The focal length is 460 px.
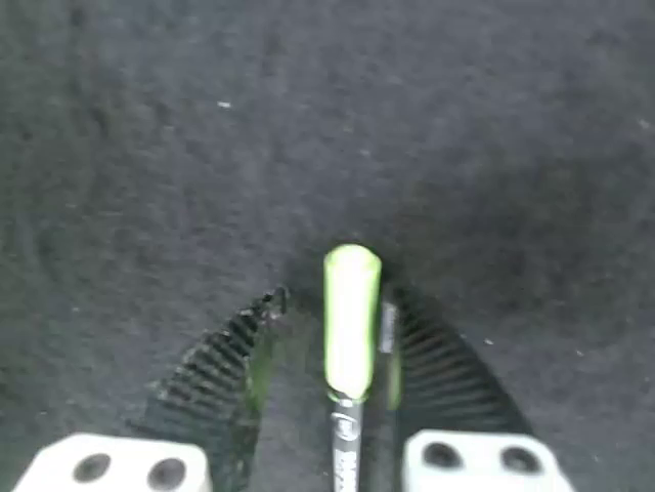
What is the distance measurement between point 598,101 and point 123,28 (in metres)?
0.094

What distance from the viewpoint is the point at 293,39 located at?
0.089 metres

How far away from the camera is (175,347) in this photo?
137mm

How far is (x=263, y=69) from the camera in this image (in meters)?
0.093

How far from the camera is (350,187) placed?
10.5 cm

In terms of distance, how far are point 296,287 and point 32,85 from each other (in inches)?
2.94

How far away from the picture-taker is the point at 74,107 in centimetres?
10.0

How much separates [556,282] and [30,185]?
0.424 ft

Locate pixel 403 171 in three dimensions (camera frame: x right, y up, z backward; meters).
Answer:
(0.018, 0.015, -0.102)

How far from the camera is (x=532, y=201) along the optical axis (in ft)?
0.341

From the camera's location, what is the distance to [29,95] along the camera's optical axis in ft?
0.326

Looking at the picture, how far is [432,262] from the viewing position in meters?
0.115

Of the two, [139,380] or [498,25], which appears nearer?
[498,25]

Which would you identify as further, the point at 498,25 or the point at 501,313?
the point at 501,313

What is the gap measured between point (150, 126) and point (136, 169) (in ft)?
0.038

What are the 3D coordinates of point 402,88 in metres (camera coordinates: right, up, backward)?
(0.016, 0.030, -0.093)

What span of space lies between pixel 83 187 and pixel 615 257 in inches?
4.99

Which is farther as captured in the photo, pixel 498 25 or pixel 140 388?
pixel 140 388

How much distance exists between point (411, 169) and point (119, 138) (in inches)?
2.55

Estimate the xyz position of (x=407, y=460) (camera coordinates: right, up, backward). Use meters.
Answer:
(0.014, -0.036, -0.076)

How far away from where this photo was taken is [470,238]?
0.362 feet
